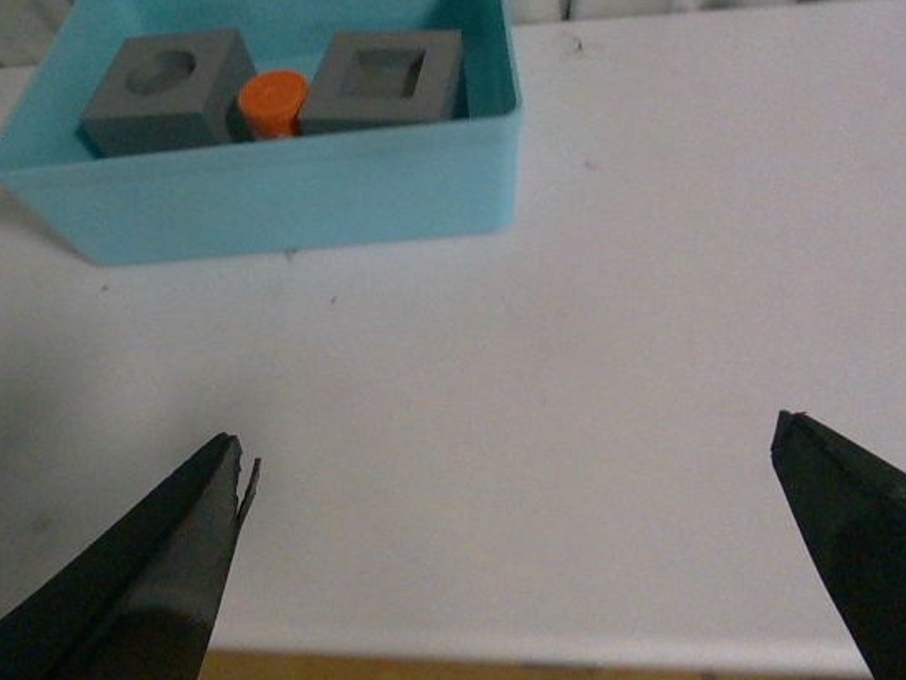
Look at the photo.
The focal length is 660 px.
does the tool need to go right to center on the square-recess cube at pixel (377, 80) No.
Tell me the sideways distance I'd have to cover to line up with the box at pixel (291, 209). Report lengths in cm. left by 9.3
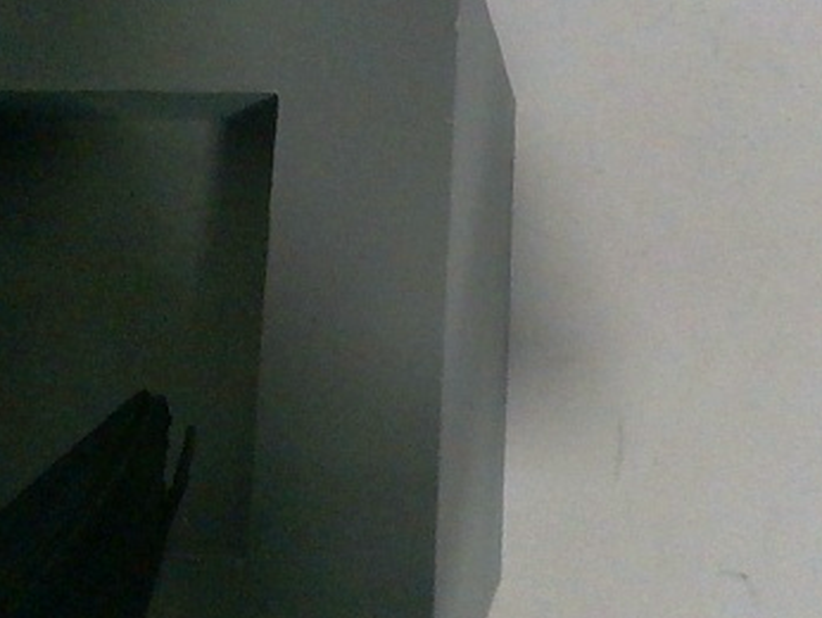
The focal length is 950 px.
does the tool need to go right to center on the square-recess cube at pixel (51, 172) No.
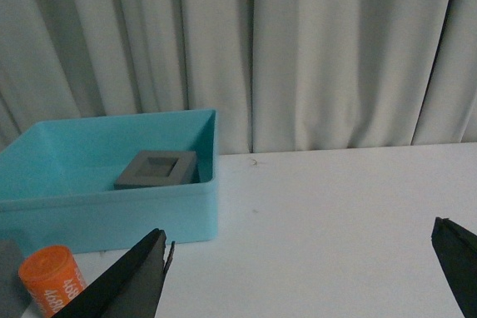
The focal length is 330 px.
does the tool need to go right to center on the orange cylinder No.
